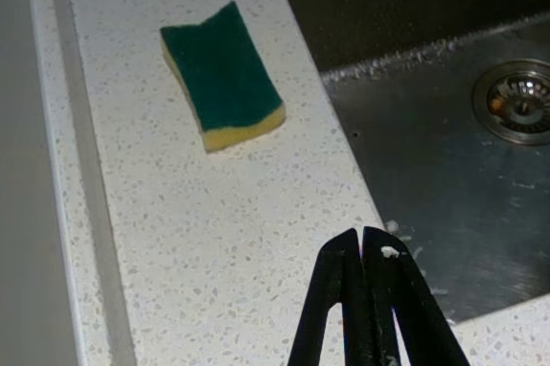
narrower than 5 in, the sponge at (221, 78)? yes
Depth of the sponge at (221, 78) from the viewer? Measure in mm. 390 mm or so.
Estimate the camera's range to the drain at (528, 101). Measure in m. Estimated at 0.67 m.
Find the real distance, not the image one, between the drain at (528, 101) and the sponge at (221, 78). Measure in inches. Roughly 16 in.
